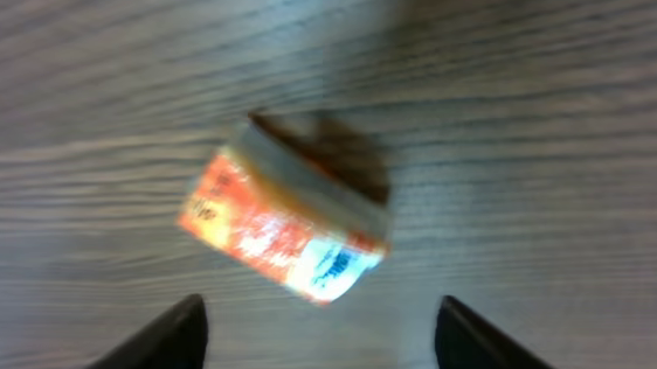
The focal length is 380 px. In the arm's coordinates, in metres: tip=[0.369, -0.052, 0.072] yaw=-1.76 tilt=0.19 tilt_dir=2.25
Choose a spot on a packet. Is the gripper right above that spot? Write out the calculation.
Packet: pixel (271, 213)
Spot straight below the gripper: (343, 160)
Offset right in the image ≈ -0.024 m
Offset up in the image ≈ -0.006 m
Image right, in the arm's axes = (cos(yaw), sin(yaw)) = (cos(-1.76), sin(-1.76)) = (-0.188, -0.982)
Image up, in the arm's axes = (-sin(yaw), cos(yaw)) = (0.982, -0.188)
Move = offset right * image right + offset up * image up = -0.024 * (-0.188, -0.982) + (-0.006) * (0.982, -0.188) = (-0.001, 0.025) m
Target = tip + move = (0.369, -0.052) + (-0.001, 0.025) = (0.368, -0.027) m
Length of the move = sqrt((-0.001)^2 + 0.025^2) = 0.025 m
Lined up (within 0.02 m)? 0.025 >= 0.02, so no
